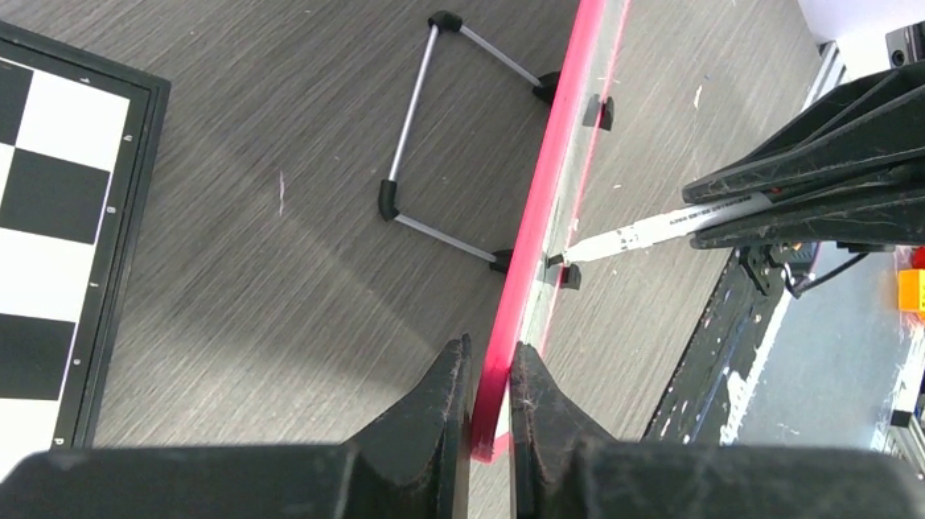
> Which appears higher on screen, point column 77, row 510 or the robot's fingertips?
the robot's fingertips
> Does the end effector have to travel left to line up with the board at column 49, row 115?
yes
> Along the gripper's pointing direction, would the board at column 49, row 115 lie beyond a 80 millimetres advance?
yes
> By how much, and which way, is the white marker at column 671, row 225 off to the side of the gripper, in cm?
right by 6.5 centimetres
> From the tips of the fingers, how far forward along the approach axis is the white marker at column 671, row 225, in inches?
roughly 2.5 inches
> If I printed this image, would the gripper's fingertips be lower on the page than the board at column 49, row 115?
yes
